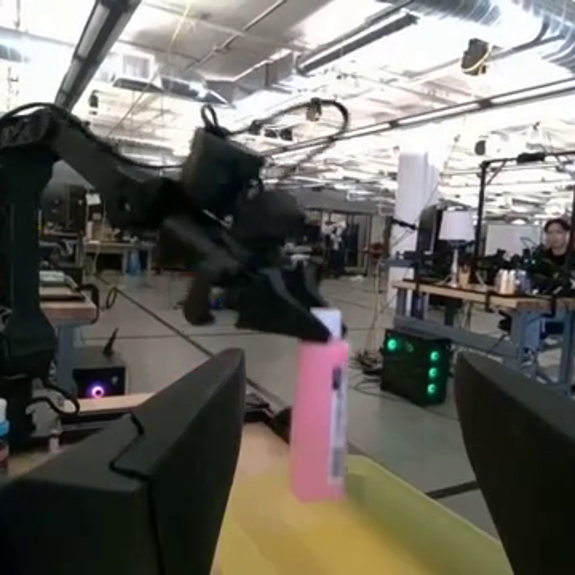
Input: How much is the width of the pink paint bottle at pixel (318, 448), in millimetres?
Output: ~44mm
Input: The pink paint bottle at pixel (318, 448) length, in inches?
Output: ~6.5in
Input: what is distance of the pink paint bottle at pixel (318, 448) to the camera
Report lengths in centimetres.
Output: ~44.3cm
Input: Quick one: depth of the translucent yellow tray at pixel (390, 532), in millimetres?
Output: ~526mm
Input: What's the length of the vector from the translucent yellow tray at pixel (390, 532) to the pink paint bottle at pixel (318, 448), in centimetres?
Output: ~15.9cm
